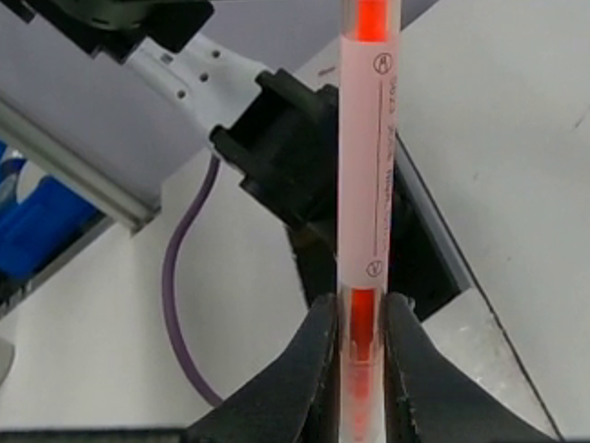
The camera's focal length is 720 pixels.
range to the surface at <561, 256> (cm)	42
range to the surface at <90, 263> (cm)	85
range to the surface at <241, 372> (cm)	56
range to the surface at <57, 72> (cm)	73
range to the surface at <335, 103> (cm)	45
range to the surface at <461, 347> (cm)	43
